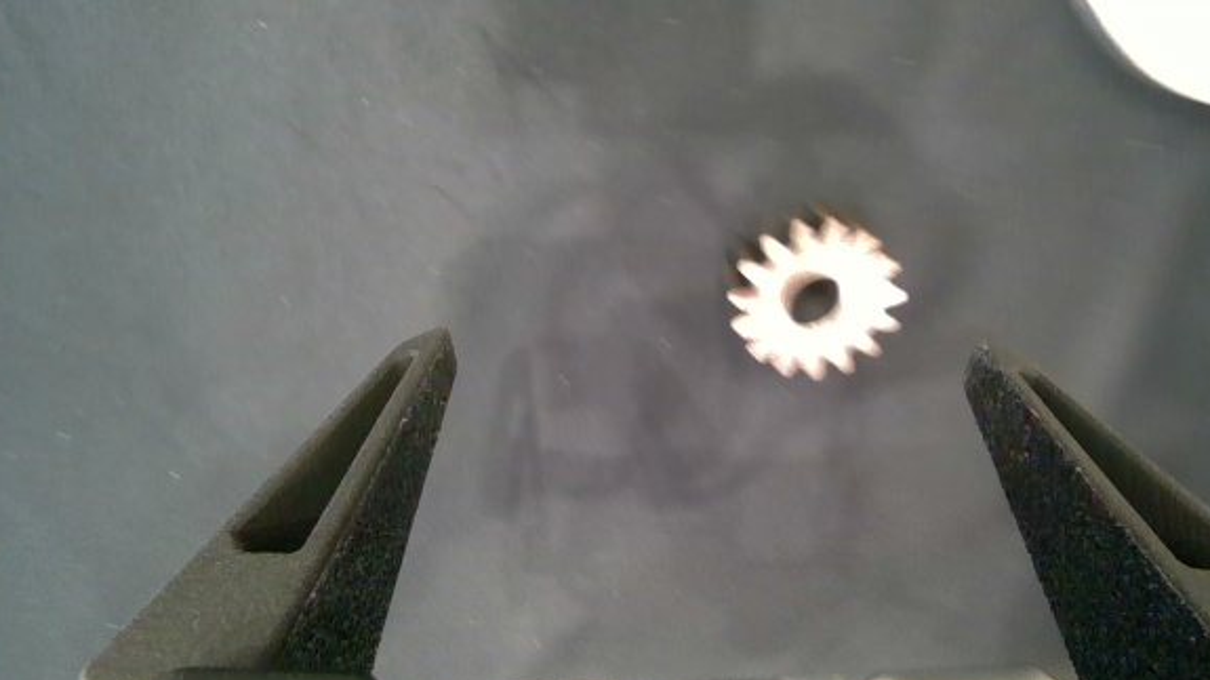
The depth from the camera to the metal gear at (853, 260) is one hundred sixty-seven millimetres.
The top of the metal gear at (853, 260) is twenty-five millimetres above the work surface.
